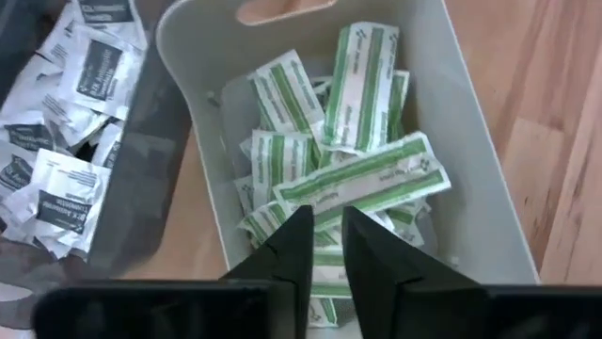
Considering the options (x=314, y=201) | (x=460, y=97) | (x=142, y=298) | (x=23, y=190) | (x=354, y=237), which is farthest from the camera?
(x=23, y=190)

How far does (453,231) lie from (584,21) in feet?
0.636

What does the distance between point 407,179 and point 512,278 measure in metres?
0.065

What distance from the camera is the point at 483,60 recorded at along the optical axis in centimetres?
22.3

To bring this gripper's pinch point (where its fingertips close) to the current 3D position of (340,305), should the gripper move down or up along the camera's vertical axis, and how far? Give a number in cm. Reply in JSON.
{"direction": "down", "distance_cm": 5.9}

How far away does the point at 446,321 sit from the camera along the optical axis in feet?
0.151

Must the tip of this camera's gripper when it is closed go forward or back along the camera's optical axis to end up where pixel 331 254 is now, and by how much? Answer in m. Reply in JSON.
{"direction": "forward", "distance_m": 0.061}

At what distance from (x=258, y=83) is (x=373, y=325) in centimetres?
14.1

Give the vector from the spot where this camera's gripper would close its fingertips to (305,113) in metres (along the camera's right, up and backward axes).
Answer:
(-0.009, 0.052, -0.063)

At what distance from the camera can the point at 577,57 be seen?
0.222 m

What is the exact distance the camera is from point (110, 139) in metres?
0.203

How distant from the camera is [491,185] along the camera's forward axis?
0.140 metres

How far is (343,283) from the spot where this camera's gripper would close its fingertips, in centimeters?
7.9

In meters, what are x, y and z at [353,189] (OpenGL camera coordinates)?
(0.027, -0.010, -0.167)

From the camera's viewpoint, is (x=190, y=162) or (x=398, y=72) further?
(x=190, y=162)

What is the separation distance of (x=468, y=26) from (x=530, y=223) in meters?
0.149

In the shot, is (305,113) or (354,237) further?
(305,113)

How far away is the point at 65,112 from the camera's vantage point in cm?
19.9

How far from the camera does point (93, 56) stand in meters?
0.199

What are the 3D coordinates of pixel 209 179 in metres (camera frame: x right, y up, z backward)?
(-0.051, -0.004, -0.164)

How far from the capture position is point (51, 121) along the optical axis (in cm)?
19.7

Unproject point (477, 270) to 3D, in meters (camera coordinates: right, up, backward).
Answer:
(0.094, -0.053, -0.163)

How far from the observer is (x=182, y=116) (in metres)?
0.213

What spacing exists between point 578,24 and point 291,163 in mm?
240

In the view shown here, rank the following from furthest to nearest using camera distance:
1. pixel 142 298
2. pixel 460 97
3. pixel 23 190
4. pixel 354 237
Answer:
1. pixel 23 190
2. pixel 460 97
3. pixel 354 237
4. pixel 142 298

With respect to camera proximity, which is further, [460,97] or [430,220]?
[430,220]

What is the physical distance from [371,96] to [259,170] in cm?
7.9
